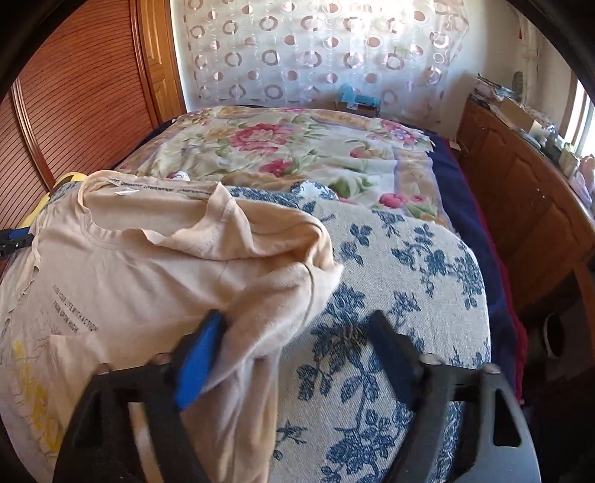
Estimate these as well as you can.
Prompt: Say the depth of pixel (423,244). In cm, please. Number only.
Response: 15.6

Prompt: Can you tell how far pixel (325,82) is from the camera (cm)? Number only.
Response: 135.2

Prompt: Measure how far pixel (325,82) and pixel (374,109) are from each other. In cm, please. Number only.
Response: 43.4

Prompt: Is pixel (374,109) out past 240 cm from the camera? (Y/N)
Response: N

